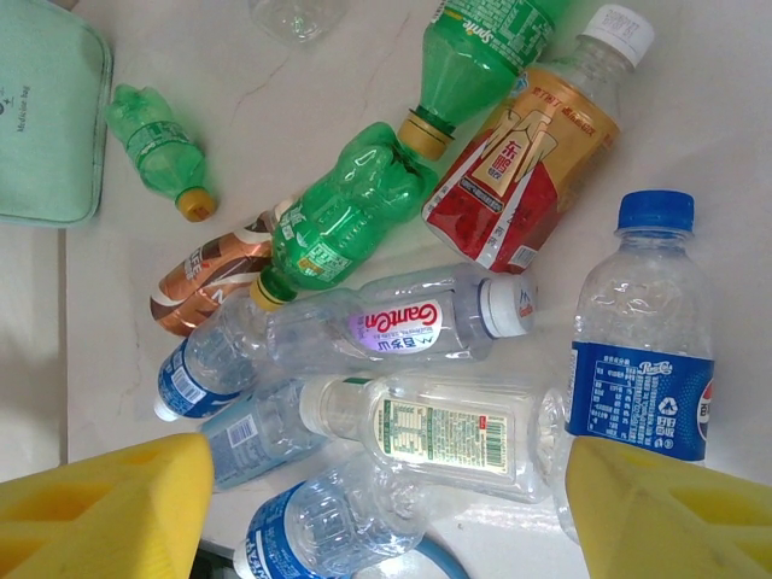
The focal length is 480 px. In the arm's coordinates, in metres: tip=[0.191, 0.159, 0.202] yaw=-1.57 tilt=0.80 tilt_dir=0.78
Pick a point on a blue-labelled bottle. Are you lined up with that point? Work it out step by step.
Blue-labelled bottle: at (639, 362)
Spot straight below the gripper: (577, 387)
Gap right in the image: about 0.025 m
Gap up in the image: about 0.012 m
Image right, in the arm's axes = (cos(yaw), sin(yaw)) = (cos(-1.57), sin(-1.57)) = (0.001, -1.000)
Image up, in the arm's axes = (-sin(yaw), cos(yaw)) = (1.000, 0.001)
Move = gap right * image right + gap up * image up = 0.025 * (0.001, -1.000) + 0.012 * (1.000, 0.001) = (0.012, -0.025) m
New position = tip + move = (0.191, 0.159) + (0.012, -0.025) = (0.203, 0.134) m
Distance to move = sqrt(0.012^2 + (-0.025)^2) = 0.028 m
Lined up (within 0.02 m)? 0.028 >= 0.02, so no
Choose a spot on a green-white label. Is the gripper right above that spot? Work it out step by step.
Green-white label: at (446, 428)
Spot straight below the gripper: (577, 387)
Gap right in the image: about -0.061 m
Gap up in the image: about -0.025 m
Image right, in the arm's axes = (cos(yaw), sin(yaw)) = (cos(-1.57), sin(-1.57)) = (0.001, -1.000)
Image up, in the arm's axes = (-sin(yaw), cos(yaw)) = (1.000, 0.001)
Move = gap right * image right + gap up * image up = -0.061 * (0.001, -1.000) + (-0.025) * (1.000, 0.001) = (-0.025, 0.061) m
New position = tip + move = (0.191, 0.159) + (-0.025, 0.061) = (0.166, 0.220) m
Distance to move = sqrt((-0.025)^2 + 0.061^2) = 0.066 m
Lined up (within 0.02 m)? 0.066 >= 0.02, so no
